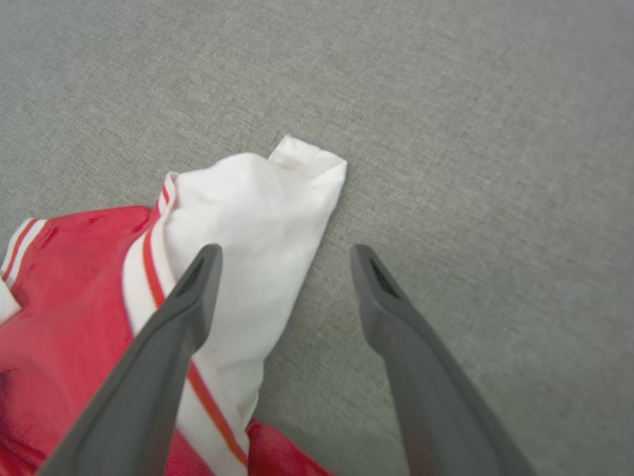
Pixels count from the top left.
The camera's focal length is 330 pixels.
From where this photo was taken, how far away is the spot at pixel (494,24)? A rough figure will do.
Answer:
17 centimetres
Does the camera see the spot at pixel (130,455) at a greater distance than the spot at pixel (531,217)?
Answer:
no
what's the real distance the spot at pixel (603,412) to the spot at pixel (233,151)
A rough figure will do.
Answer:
18 centimetres
